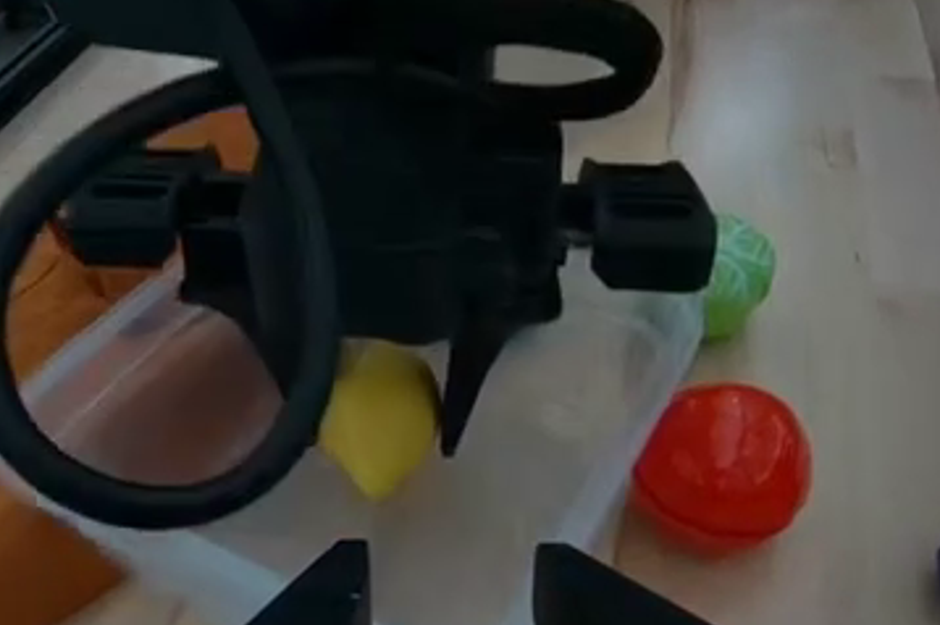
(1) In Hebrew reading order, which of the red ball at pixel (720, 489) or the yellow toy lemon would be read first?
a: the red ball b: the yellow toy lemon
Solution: a
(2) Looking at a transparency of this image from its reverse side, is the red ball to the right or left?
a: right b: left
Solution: b
